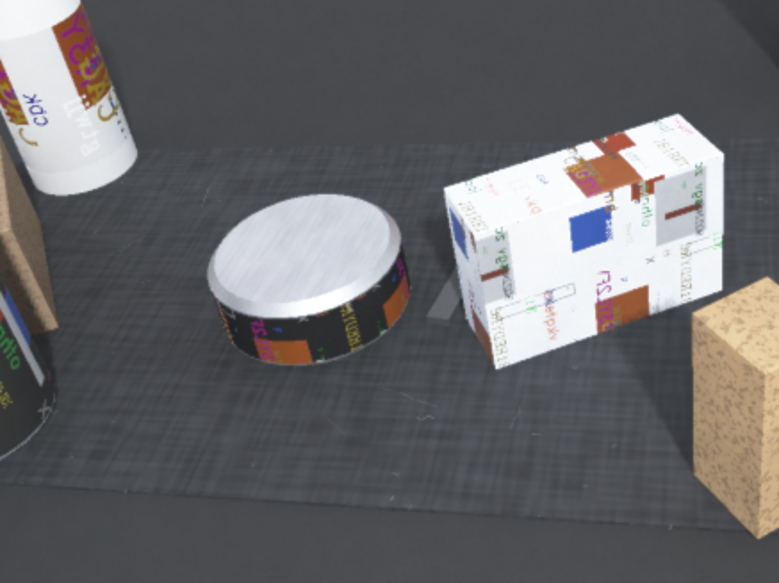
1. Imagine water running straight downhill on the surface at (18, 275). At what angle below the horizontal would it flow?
about 90°
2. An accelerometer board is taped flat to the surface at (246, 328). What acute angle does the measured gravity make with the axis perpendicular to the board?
about 90°
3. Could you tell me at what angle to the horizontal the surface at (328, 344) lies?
about 90°
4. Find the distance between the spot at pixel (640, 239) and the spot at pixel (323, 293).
about 12.9 centimeters
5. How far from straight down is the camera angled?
about 52°
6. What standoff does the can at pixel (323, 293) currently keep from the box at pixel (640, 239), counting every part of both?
about 2.7 centimeters
